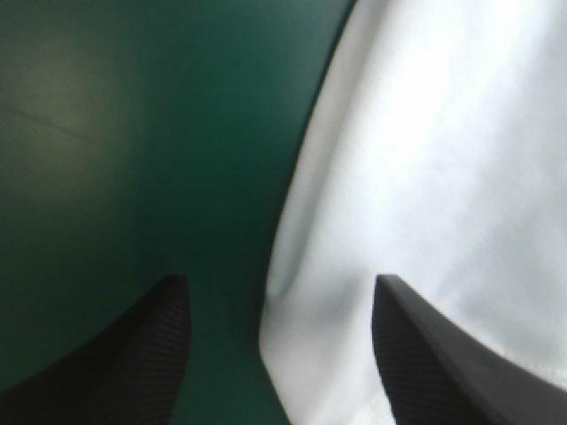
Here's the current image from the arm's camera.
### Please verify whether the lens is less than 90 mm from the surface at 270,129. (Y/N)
N

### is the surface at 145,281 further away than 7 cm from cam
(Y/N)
Y

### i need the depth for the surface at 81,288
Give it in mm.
142 mm

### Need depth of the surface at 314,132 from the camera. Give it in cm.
13.1 cm

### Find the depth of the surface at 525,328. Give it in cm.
15.2 cm

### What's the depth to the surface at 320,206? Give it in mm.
136 mm

